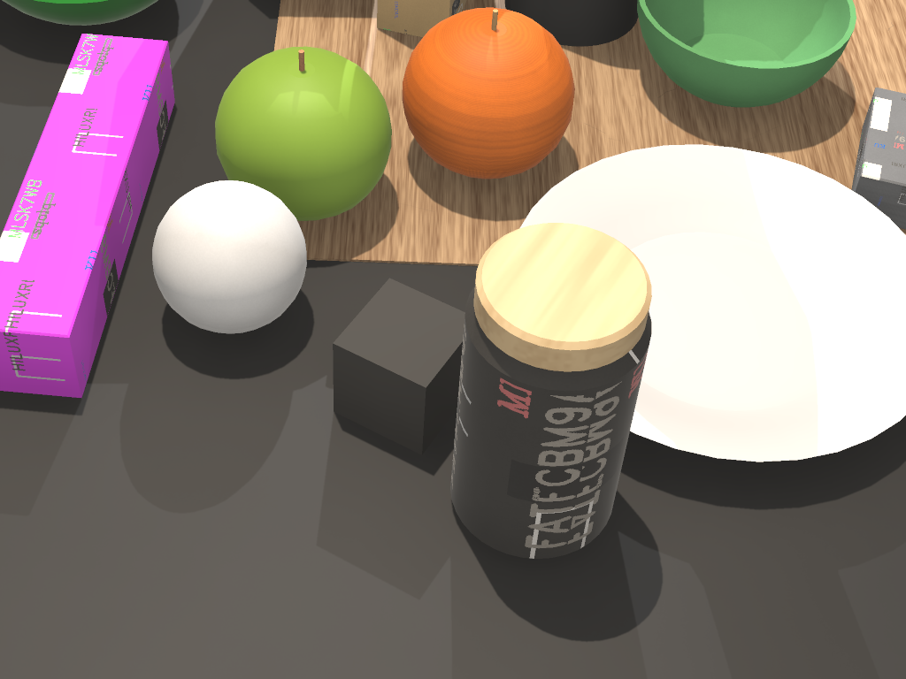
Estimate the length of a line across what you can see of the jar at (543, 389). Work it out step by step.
Real size ≈ 6.4 cm
Endpoints: (460, 371), (634, 409)
Size in the image = √((634 − 460)² + (409 − 371)²) = 178 px
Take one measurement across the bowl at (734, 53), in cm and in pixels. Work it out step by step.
Real size ≈ 9.5 cm
Endpoints: (651, 53), (841, 53)
Size in the image = 841 − 651 = 190 px
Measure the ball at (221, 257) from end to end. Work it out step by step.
Real size ≈ 6.5 cm
Endpoints: (152, 257), (306, 257)
Size in the image = 306 − 152 = 154 px
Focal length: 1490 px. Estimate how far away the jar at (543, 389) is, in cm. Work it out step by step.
Distance from the camera = focal length × real size ÷ size in the image = 1490 × 6.4 ÷ 178 = 53.6 cm
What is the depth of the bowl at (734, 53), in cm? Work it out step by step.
Distance from the camera = focal length × real size ÷ size in the image = 1490 × 9.5 ÷ 190 = 74.5 cm
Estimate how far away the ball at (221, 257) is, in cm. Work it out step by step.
Distance from the camera = focal length × real size ÷ size in the image = 1490 × 6.5 ÷ 154 = 62.9 cm
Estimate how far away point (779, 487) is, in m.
0.623
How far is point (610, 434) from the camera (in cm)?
53.9
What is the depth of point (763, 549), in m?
0.602
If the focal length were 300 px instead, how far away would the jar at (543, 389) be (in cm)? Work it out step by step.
Distance from the camera = focal length × real size ÷ size in the image = 300 × 6.4 ÷ 178 = 10.8 cm
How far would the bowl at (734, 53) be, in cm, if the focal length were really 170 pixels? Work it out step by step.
Distance from the camera = focal length × real size ÷ size in the image = 170 × 9.5 ÷ 190 = 8.5 cm
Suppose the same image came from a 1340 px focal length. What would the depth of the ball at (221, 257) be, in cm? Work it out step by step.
Distance from the camera = focal length × real size ÷ size in the image = 1340 × 6.5 ÷ 154 = 56.6 cm
